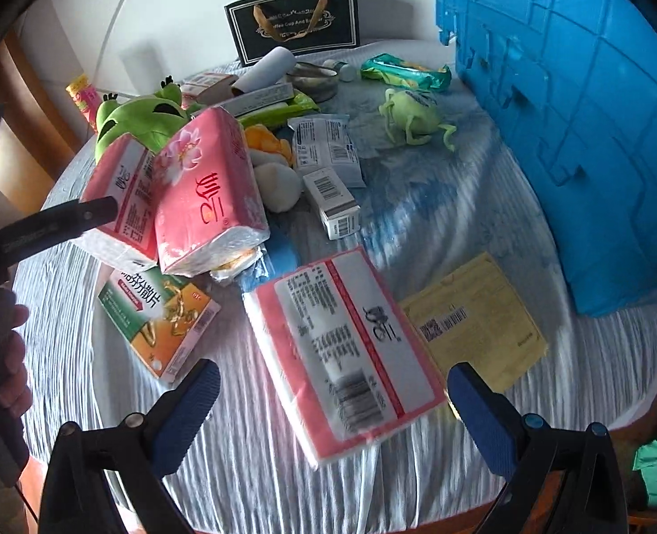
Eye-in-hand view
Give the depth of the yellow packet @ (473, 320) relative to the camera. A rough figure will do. 181 millimetres
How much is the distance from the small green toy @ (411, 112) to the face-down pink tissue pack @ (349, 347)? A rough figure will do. 256 millimetres
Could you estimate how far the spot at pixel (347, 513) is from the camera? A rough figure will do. 134 millimetres
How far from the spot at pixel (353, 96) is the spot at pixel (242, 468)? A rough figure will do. 463 millimetres
